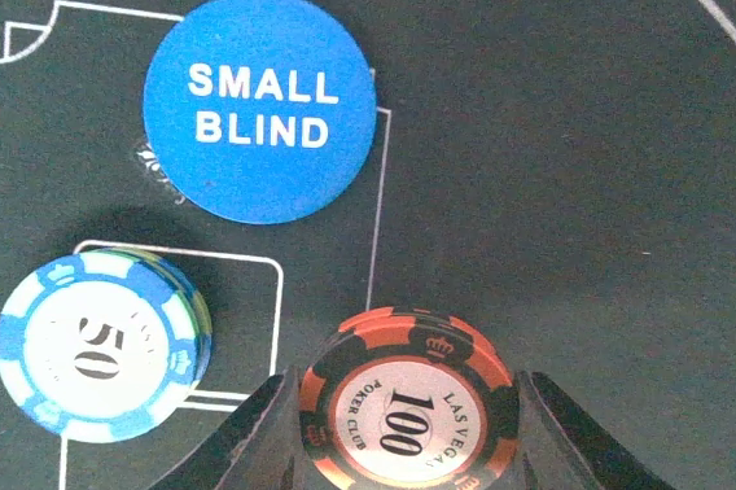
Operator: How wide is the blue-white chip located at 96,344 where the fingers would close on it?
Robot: 4.0 cm
